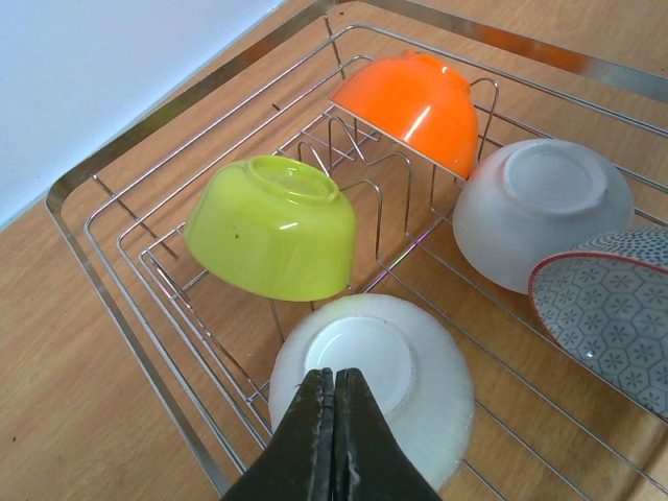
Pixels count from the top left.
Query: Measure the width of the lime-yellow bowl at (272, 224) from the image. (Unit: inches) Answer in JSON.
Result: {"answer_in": 3.9}
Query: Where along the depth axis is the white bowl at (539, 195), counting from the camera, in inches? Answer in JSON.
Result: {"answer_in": 9.6}
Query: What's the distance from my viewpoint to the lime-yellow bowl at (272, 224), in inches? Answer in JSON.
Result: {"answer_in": 9.0}
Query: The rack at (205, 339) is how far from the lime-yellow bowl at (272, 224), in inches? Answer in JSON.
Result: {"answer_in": 5.6}
